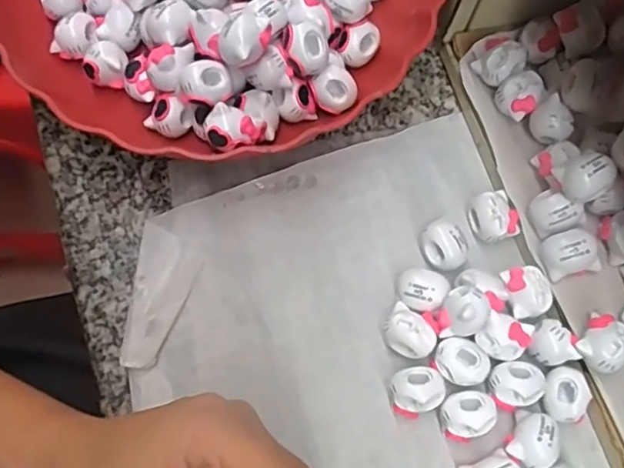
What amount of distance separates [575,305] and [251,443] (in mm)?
185

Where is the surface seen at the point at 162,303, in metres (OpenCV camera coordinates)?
(-0.072, 0.034, 0.292)

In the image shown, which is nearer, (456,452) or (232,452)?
(232,452)

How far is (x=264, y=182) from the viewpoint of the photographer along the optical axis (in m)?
0.32

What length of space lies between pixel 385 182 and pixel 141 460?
0.615 ft

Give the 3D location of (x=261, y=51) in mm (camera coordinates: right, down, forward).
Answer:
(-25, -88, 292)

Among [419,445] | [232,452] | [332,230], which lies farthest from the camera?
[332,230]

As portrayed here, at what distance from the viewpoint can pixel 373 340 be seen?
296 mm

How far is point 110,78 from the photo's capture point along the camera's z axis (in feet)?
1.05

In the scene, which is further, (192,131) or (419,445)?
(192,131)

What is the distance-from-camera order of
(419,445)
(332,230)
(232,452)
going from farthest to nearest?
(332,230) → (419,445) → (232,452)

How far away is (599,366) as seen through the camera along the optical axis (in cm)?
26.9

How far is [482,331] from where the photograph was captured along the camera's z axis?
0.934 feet

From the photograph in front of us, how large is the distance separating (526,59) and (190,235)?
205mm

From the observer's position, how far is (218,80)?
0.30 metres

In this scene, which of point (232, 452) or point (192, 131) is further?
point (192, 131)

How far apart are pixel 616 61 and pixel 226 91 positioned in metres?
0.21

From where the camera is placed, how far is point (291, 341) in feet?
0.96

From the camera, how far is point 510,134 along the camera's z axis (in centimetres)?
32.2

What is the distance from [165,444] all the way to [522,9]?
0.28 meters

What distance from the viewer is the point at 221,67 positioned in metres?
0.30

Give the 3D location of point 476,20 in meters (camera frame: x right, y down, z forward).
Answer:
(0.091, -0.118, 0.328)

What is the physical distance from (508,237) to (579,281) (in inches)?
1.62
